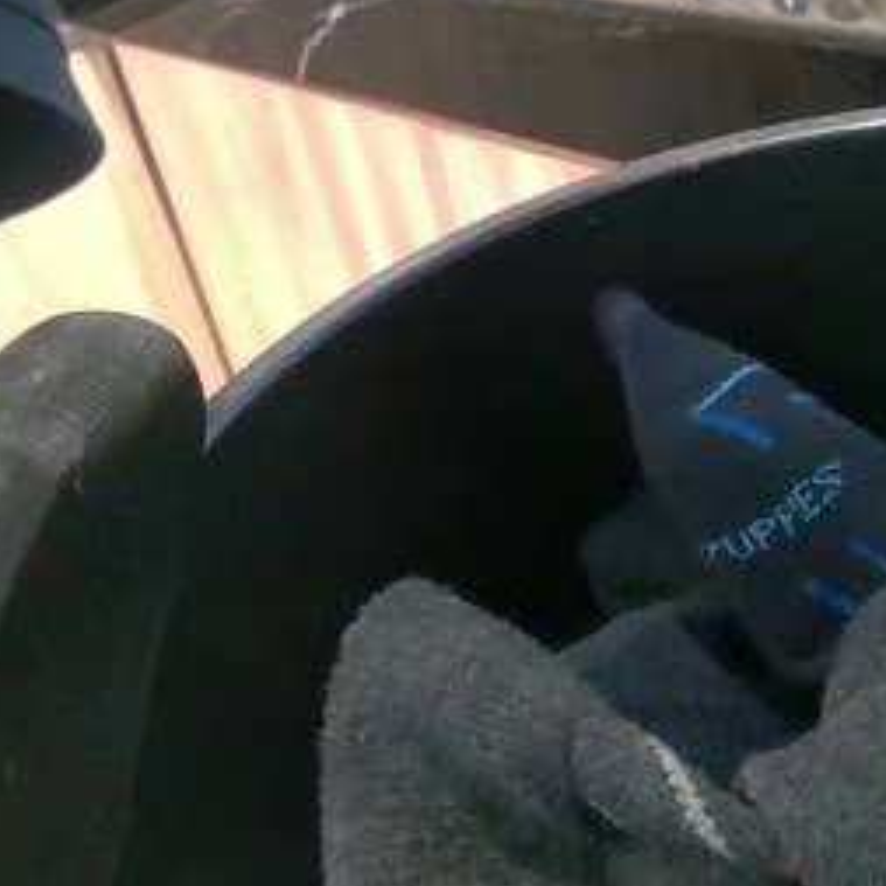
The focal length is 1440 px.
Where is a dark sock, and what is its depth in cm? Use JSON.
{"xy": [800, 513], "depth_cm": 26.7}
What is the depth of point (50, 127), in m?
0.386
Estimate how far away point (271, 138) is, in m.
1.225
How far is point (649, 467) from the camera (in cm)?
30.1
